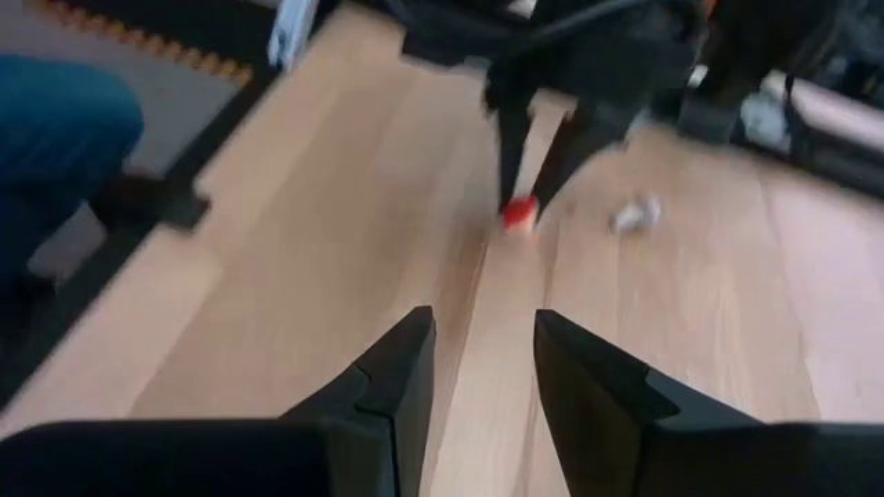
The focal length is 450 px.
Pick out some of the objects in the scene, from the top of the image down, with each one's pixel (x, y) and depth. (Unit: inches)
small white object: [287, 40]; 13.6 in
small white object: [640, 213]; 12.9 in

